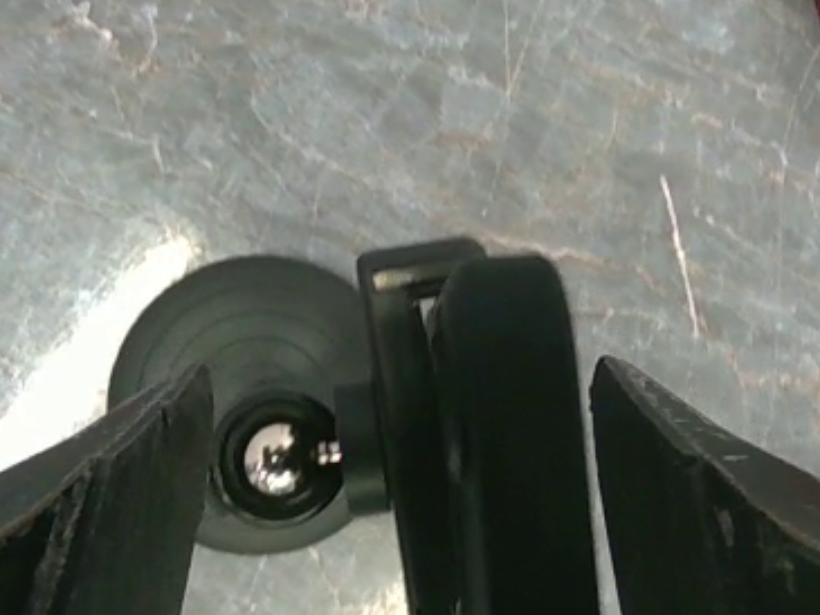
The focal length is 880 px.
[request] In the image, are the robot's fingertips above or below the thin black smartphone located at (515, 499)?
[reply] The robot's fingertips appear above the thin black smartphone located at (515, 499) in the image.
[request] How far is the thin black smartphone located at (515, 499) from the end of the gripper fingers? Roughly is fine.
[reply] The thin black smartphone located at (515, 499) is 0.05 meters away.
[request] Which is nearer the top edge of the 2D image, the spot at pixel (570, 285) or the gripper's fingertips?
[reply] The spot at pixel (570, 285) is nearer the top of the 2D image than the gripper's fingertips.
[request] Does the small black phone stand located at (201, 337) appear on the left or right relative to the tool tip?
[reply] Left.
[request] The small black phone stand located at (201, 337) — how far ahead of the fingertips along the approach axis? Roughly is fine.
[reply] Around 0.11 meters to go.
